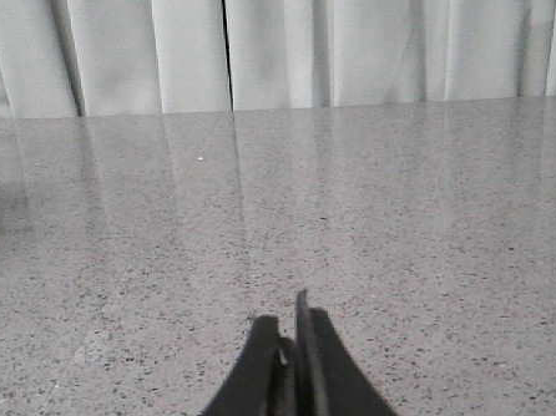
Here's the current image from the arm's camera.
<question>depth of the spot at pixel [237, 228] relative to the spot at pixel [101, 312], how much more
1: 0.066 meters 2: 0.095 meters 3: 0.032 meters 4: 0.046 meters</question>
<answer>2: 0.095 meters</answer>
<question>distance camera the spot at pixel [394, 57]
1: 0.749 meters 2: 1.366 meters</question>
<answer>1: 0.749 meters</answer>
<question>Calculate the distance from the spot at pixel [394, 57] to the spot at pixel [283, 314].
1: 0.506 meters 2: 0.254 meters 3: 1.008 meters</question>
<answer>1: 0.506 meters</answer>
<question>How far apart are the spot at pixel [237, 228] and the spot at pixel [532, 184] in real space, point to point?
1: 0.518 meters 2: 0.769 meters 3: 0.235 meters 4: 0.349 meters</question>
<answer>3: 0.235 meters</answer>
